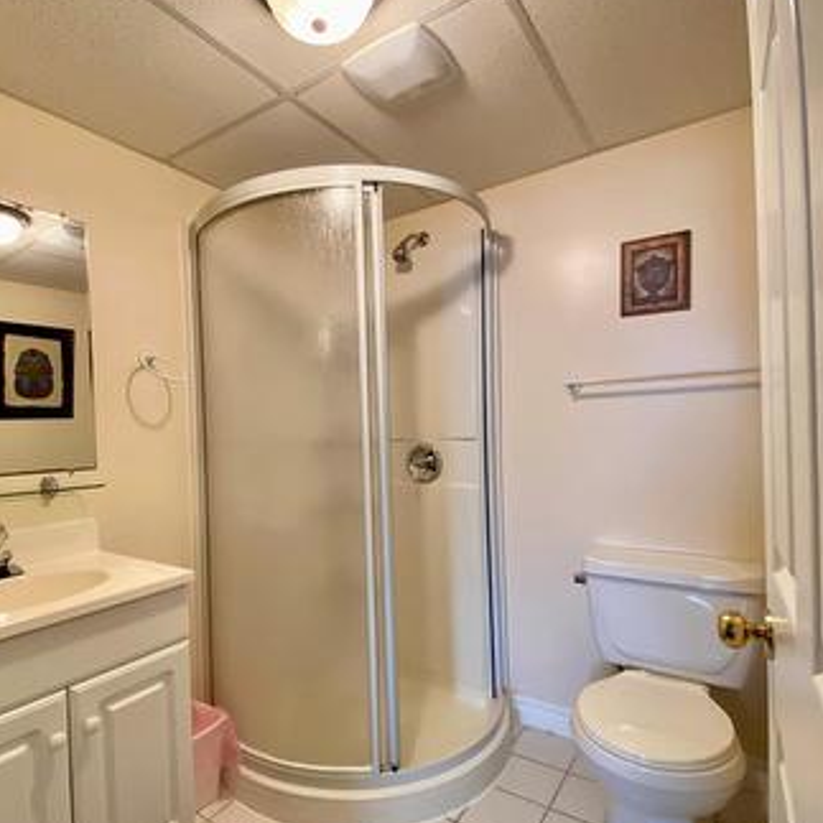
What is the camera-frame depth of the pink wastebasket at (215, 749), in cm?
170.5
